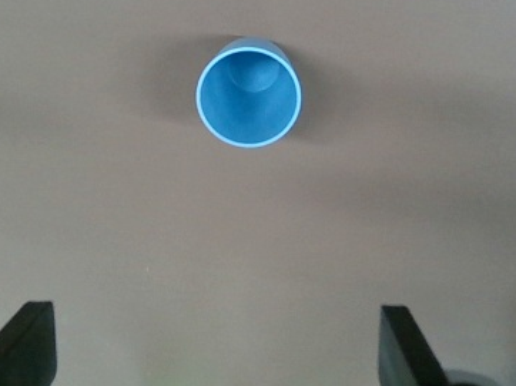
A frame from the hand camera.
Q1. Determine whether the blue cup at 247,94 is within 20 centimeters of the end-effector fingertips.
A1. no

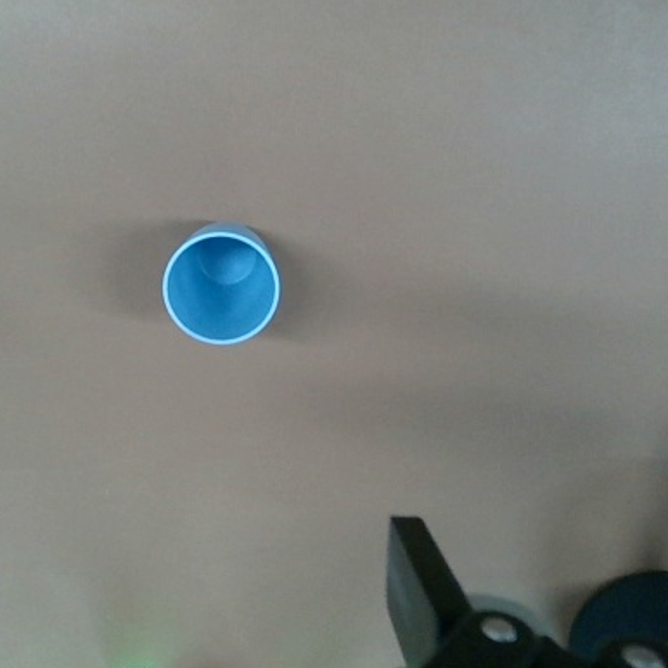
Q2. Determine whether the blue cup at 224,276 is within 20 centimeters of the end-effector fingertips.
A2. no

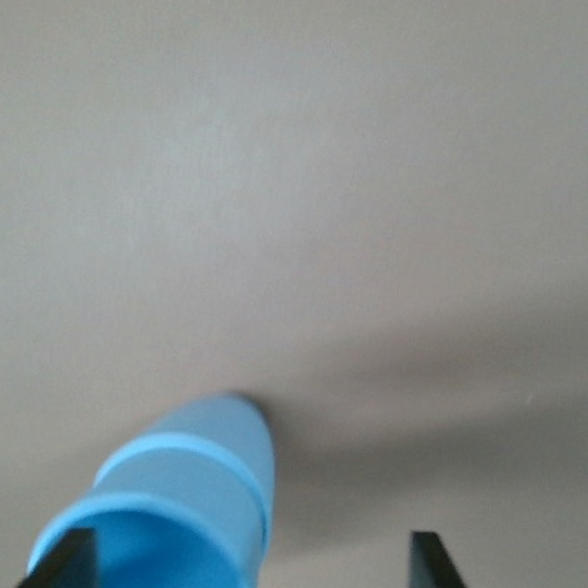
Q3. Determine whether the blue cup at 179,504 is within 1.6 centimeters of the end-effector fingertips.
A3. no

